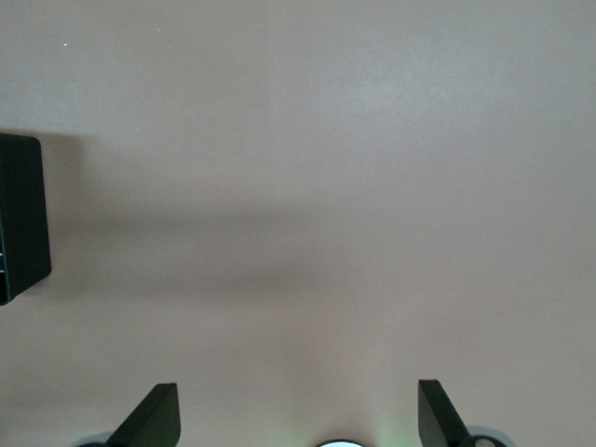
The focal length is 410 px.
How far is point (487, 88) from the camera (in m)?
0.573
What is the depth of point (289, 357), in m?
0.685
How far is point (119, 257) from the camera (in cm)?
65.1
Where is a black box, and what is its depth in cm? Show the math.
Pixel: (19, 248)
Endpoints: (19, 136), (19, 292)
Size in the image = 292 − 136 = 156 px
True size ≈ 21.7 cm
Distance = focal length × true size / size in the image = 410 × 21.7 / 156 = 57.0 cm
